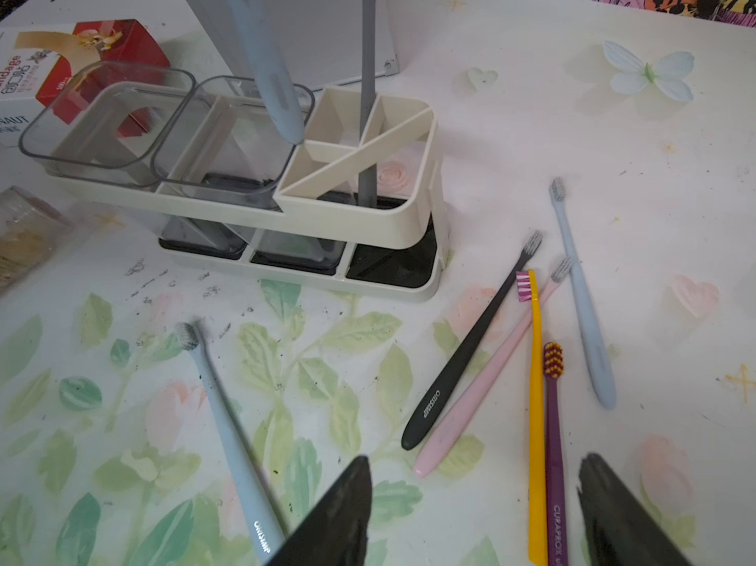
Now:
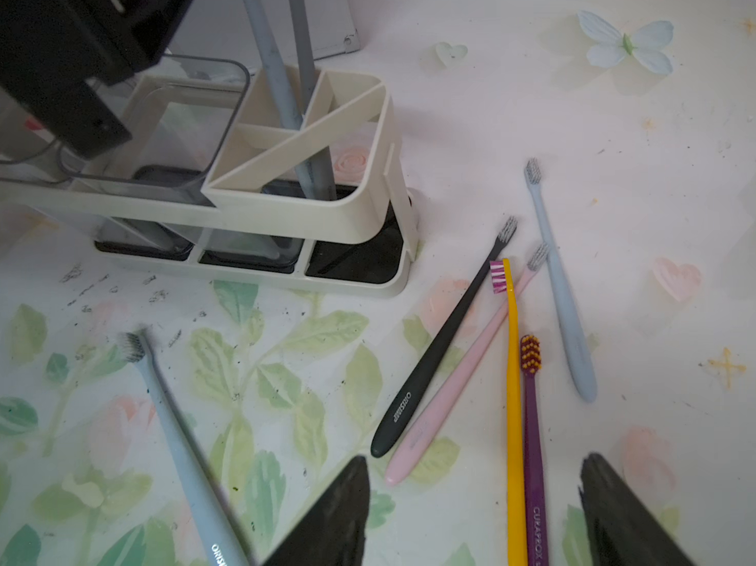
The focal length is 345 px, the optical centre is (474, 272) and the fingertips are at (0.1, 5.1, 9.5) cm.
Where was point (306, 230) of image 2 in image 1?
[358, 235]
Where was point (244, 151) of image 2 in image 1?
[307, 163]
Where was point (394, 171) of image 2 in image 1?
[436, 186]
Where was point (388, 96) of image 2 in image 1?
[435, 119]
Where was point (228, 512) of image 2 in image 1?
[268, 493]
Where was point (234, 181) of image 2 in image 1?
[300, 189]
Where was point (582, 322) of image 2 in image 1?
[603, 333]
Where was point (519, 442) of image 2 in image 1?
[541, 443]
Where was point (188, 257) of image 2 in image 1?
[241, 256]
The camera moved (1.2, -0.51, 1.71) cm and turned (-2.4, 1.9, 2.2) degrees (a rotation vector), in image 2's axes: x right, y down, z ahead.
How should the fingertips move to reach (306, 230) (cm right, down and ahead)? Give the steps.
In image 1: (358, 235)
Lens distortion: small
Without the rotation = (358, 235) rotated by (2.4, -1.9, -2.2) degrees = (343, 225)
Shift in x = 343 - 306 = 37 px
Pixels from centre = 343 - 474 = -131 px
Depth = (focal length × move right - pixels from centre × move ahead) / shift = (345 × 1.2 - (-131) × 1.71) / 37 = (414 - (-224.01)) / 37 = 638.01 / 37 = 17.2 cm
Right of the camera ≈ -8.4 cm
Down from the camera ≈ -1.9 cm
Offset = (right, down, depth) - fingertips = (-8.4, -1.9, 17.2) - (0.1, 5.1, 9.5) = (-8.5, -7.0, 7.7) cm
Between the fingers? no
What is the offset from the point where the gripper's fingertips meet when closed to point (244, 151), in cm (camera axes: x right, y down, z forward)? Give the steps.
In image 1: (307, 163)
Lens distortion: small
Without the rotation = (307, 163) rotated by (2.4, -1.9, -2.2) degrees = (286, 152)
Shift in x = 286 - 244 = 42 px
Pixels from centre = 286 - 474 = -188 px
Depth = (focal length × move right - pixels from centre × move ahead) / shift = (345 × 1.2 - (-188) × 1.71) / 42 = (414 - (-321.48)) / 42 = 735.48 / 42 = 17.5 cm
Right of the camera ≈ -11.7 cm
Down from the camera ≈ -5.7 cm
Offset = (right, down, depth) - fingertips = (-11.7, -5.7, 17.5) - (0.1, 5.1, 9.5) = (-11.8, -10.8, 8.0) cm
Between the fingers? no
